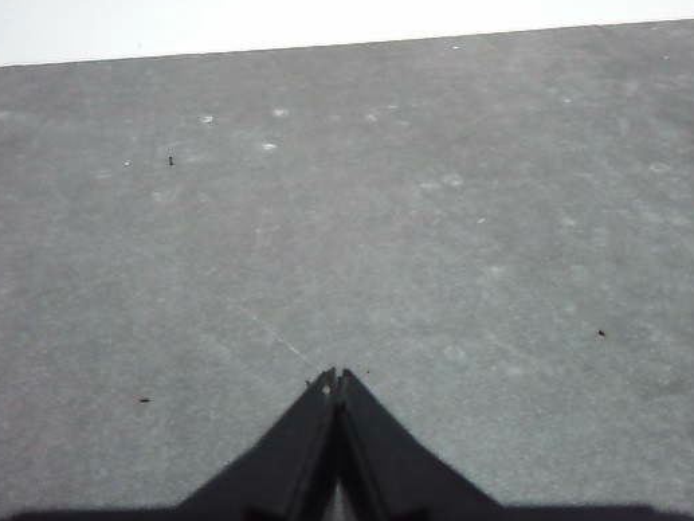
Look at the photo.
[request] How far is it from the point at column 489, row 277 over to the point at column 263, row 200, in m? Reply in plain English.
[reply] 0.164 meters or so.
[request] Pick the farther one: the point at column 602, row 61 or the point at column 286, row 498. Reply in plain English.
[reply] The farther one is the point at column 602, row 61.
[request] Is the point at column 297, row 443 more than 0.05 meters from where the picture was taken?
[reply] yep
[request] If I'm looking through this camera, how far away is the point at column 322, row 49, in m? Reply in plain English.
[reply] 0.710 meters, roughly.
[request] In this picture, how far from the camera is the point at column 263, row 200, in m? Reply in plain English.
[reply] It's about 0.417 meters away.
